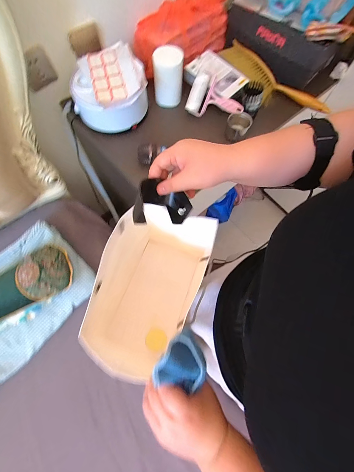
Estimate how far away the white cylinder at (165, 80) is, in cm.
65.0
